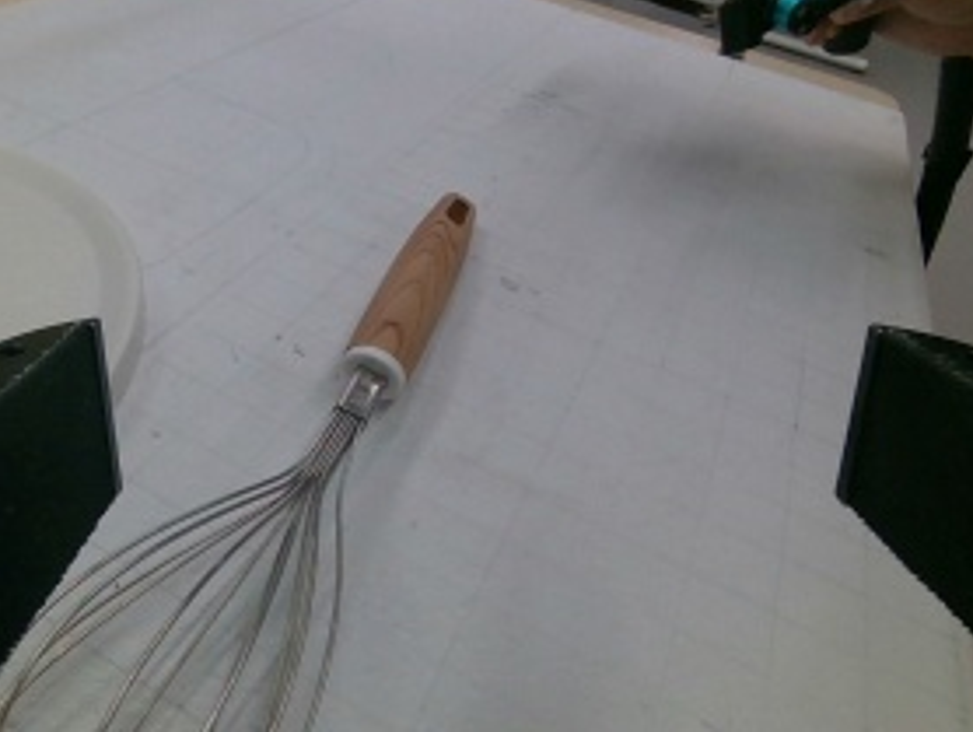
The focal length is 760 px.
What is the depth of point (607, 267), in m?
0.32
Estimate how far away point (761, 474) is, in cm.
24.3
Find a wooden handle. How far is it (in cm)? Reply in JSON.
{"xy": [414, 288], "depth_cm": 25.4}
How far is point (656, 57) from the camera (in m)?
0.56
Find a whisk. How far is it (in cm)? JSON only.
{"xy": [229, 565], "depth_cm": 18.8}
